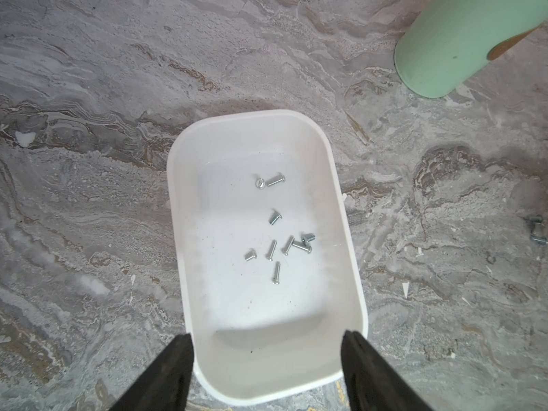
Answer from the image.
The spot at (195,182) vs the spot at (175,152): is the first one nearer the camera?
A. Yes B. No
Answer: B
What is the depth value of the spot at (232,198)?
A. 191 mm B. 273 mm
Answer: B
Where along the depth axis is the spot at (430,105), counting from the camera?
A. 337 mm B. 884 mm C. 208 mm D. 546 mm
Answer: A
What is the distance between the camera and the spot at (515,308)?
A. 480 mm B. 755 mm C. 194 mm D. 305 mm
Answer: D
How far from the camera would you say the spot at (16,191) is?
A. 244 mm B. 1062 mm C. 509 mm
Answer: A
